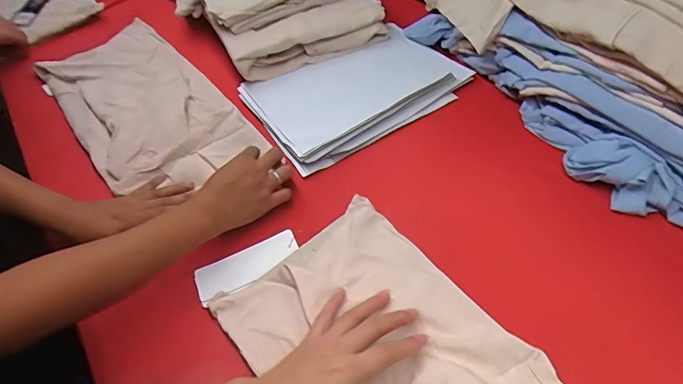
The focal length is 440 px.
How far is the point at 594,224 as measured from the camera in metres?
0.506

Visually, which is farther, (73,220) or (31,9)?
(31,9)

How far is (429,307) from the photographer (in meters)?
0.433

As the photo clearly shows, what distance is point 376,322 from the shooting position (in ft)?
1.316

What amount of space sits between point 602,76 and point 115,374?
2.063ft

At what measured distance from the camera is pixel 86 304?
41.2cm

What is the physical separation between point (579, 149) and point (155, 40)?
0.726 m

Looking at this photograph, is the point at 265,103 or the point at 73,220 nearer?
the point at 73,220

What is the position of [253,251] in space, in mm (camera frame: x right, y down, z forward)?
(-105, 72, 526)

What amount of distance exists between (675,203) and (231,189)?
0.479 metres

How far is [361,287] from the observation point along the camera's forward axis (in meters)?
0.459

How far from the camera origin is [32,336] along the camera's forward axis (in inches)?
15.34

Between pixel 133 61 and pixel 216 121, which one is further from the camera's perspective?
pixel 133 61

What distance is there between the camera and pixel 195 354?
523 mm

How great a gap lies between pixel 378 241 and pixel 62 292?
0.310m

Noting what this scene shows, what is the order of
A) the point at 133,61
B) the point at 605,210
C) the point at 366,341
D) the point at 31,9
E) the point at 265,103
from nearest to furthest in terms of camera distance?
1. the point at 366,341
2. the point at 605,210
3. the point at 265,103
4. the point at 133,61
5. the point at 31,9

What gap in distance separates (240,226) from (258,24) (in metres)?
0.348

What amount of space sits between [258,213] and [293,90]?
25.4 centimetres

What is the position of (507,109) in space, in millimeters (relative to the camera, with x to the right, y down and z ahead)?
(225, -112, 596)

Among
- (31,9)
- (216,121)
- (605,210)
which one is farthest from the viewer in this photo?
(31,9)

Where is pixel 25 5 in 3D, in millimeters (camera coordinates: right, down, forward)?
(-772, -455, 1072)

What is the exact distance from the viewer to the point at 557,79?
0.535 metres

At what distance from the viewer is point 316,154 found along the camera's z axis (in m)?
0.583
